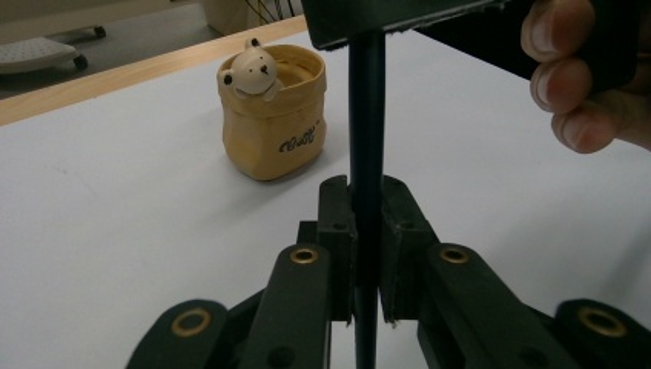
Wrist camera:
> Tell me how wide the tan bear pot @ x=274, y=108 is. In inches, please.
2.8in
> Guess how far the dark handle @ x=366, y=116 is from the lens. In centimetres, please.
7.4cm
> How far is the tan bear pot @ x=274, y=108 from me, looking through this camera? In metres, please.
0.219m
